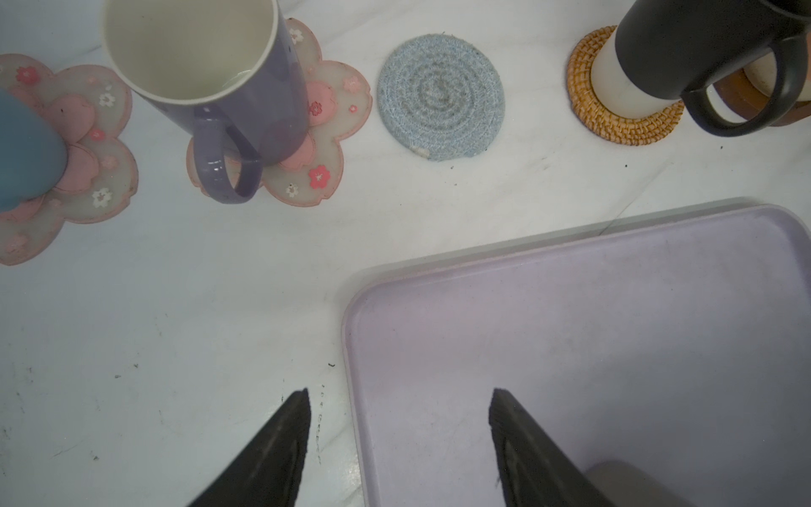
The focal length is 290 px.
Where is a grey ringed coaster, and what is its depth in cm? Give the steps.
Location: (441, 96)
Edges: (376, 104), (503, 89)
Span in pixels = √((503 - 376)² + (104 - 89)²) = 128 px
Actual span ≈ 10.8 cm
Distance from the camera = focal length · actual span / span in pixels = 290 · 10.8 / 128 = 24.5 cm
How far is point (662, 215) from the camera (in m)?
0.241
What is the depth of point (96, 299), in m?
0.205
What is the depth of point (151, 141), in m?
0.223
